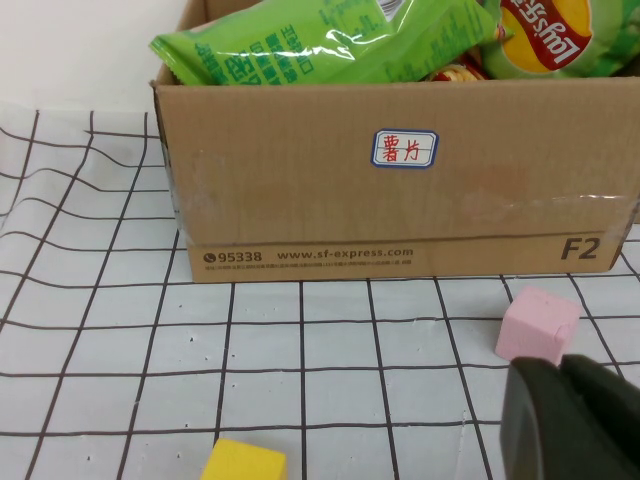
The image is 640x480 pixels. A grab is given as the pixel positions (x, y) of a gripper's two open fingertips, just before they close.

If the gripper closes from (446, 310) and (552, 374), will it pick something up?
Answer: No

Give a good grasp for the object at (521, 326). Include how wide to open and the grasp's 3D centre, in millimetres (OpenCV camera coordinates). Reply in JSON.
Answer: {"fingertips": [[496, 320], [577, 359]], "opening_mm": 53, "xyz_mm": [137, 57, 381]}

